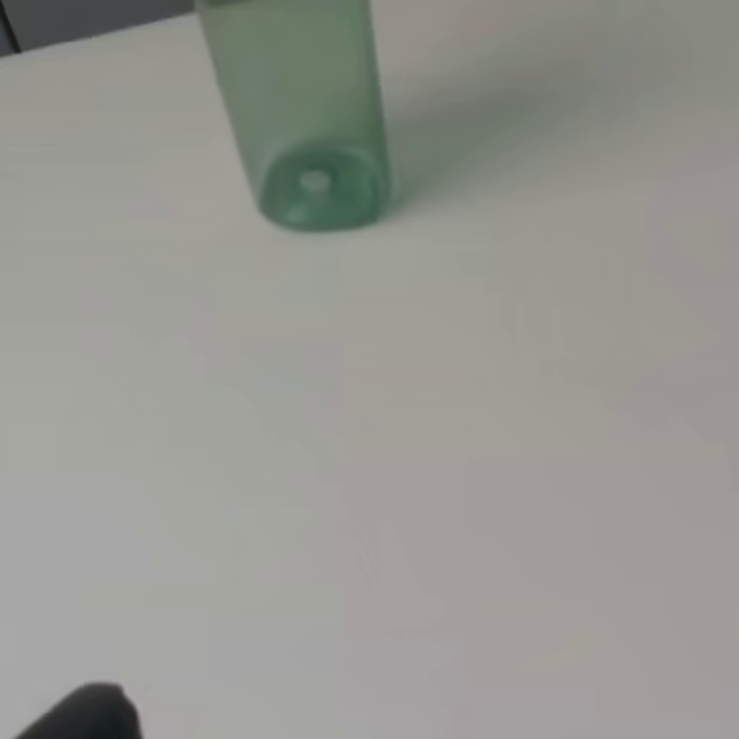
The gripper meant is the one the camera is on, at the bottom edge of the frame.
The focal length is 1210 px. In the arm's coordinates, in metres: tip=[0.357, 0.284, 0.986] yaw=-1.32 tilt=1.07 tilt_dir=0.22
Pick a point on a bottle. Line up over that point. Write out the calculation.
Bottle: at (300, 94)
Spot straight below the gripper: below the image
Gap right in the image ≈ -0.058 m
Gap up in the image ≈ 0.341 m
Image right, in the arm's axes = (cos(yaw), sin(yaw)) = (cos(-1.32), sin(-1.32)) = (0.248, -0.969)
Image up, in the arm's axes = (-sin(yaw), cos(yaw)) = (0.969, 0.248)
Move = gap right × image right + gap up × image up = -0.058 × (0.248, -0.969) + 0.341 × (0.969, 0.248) = (0.316, 0.141) m
Goal = tip + move = (0.357, 0.284) + (0.316, 0.141) = (0.673, 0.425) m
Length of the move = √(0.316² + 0.141²) = 0.346 m
Lined up before moving (within 0.02 m)? 0.346 ≥ 0.02, so no
